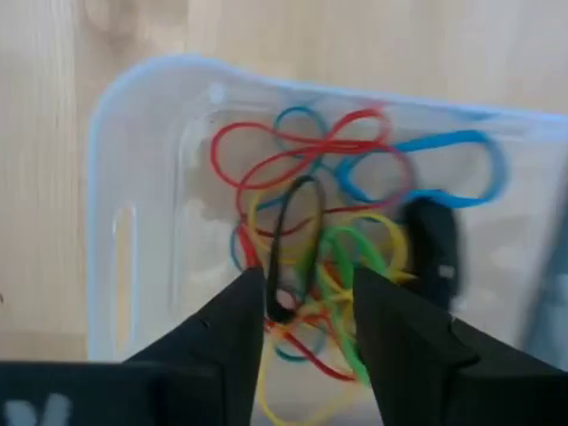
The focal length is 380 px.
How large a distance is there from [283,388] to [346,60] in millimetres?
167

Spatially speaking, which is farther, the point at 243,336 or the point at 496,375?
the point at 243,336

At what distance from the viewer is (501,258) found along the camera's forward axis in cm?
19.9

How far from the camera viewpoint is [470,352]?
0.062 m

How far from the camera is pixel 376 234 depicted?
174 millimetres

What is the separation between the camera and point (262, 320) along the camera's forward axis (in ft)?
0.309

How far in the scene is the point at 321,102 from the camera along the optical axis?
0.168 metres

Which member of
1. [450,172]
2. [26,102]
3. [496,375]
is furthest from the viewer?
[450,172]

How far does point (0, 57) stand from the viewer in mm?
148

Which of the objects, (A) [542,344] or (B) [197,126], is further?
(A) [542,344]

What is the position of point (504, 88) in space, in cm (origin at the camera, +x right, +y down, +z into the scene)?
(9.9, -5.6, 17.7)

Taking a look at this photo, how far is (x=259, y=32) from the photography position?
6.23 inches

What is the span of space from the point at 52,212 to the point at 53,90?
0.175 feet

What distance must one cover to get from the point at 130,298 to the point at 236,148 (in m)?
0.089

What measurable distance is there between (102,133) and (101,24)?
0.043 meters

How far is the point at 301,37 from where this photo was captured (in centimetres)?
16.1

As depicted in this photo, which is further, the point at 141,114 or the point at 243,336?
the point at 141,114

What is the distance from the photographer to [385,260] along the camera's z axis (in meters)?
0.170

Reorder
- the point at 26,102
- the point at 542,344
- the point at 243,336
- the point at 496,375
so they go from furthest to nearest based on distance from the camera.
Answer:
the point at 542,344 → the point at 26,102 → the point at 243,336 → the point at 496,375

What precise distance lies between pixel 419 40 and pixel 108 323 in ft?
0.638

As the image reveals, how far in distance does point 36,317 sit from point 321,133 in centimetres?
16.3

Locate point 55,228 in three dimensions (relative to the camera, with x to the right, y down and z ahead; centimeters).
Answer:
(-10.5, 0.7, 16.9)

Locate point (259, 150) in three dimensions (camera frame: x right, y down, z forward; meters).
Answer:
(-0.011, -0.028, 0.170)
